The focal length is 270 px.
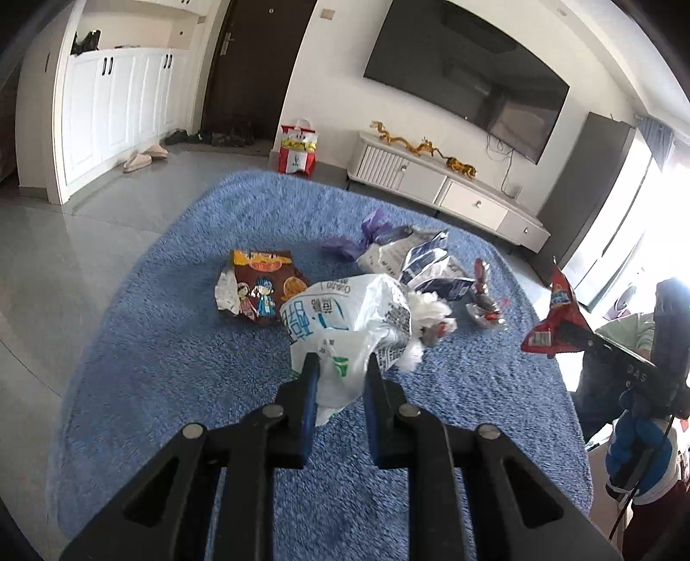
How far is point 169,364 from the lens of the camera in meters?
0.175

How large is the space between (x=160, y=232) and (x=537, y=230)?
8.664ft

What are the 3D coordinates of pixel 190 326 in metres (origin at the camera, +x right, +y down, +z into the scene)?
(-0.135, 0.031, 0.207)

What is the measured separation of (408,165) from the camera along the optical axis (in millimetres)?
1555

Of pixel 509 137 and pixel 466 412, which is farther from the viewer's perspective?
pixel 509 137

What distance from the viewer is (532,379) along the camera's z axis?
0.280 m

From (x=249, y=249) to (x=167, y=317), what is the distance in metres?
0.132

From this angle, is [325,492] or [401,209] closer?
[325,492]

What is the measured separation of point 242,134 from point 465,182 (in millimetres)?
2016

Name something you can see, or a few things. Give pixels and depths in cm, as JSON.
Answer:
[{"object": "brown cartoon snack packet", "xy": [263, 289], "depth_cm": 23.8}, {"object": "purple scrap", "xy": [371, 233], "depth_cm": 32.4}, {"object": "blue rug", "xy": [173, 345], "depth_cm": 18.7}]

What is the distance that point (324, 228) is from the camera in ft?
1.246

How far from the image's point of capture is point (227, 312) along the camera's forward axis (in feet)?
0.751

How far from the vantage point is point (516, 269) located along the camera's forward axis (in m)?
1.789

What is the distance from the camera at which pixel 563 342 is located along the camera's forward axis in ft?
0.601

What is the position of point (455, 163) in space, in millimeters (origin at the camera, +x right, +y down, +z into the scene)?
(829, -928, 1644)

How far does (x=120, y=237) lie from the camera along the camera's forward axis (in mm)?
878

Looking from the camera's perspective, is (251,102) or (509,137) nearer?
(509,137)

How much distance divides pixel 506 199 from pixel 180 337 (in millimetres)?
2236
